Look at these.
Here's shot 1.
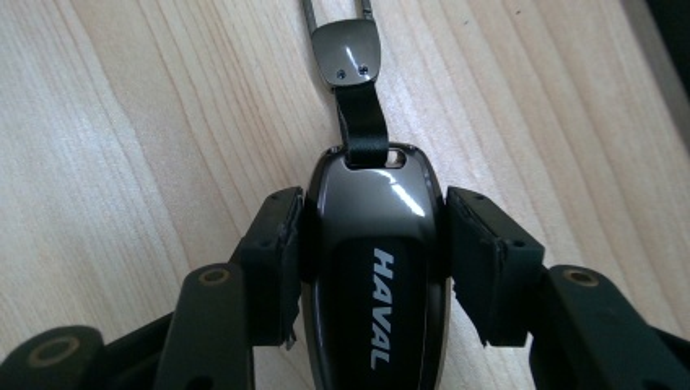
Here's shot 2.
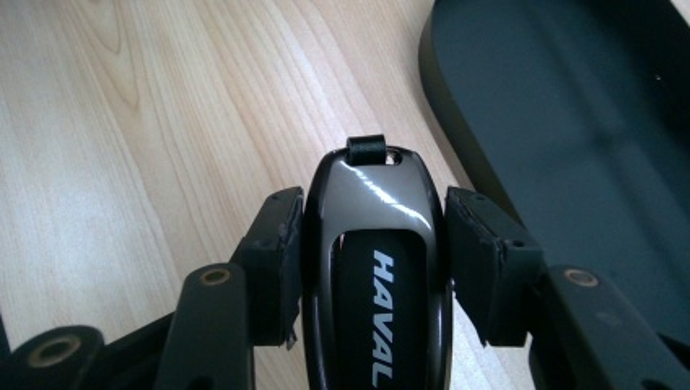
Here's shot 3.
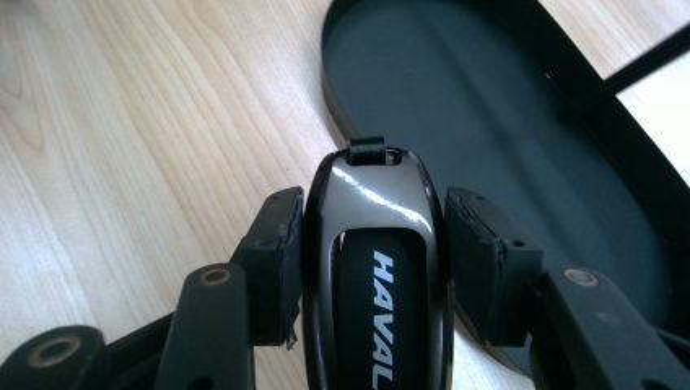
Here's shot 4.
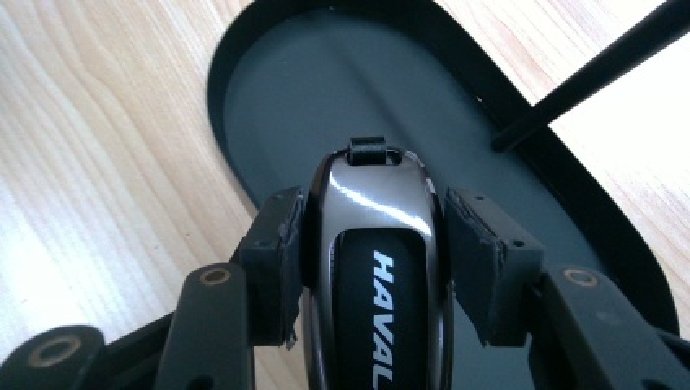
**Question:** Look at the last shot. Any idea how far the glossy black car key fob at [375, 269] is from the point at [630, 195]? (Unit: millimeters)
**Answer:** 221mm

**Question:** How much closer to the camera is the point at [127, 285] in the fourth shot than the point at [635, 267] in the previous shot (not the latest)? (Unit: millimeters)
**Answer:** 32mm

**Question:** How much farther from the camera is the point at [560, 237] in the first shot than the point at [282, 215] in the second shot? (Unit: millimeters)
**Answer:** 35mm

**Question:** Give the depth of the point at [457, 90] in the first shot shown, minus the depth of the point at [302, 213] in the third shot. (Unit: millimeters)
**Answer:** 22mm

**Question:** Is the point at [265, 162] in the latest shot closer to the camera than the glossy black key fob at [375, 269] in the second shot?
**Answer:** no

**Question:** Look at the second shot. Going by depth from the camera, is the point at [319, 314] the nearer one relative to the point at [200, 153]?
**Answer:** yes

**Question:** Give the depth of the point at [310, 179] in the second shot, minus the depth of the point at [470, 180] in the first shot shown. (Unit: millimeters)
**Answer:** 91mm

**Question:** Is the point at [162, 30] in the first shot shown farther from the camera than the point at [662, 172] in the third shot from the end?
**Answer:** no

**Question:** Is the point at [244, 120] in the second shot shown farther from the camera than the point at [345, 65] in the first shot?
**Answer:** yes

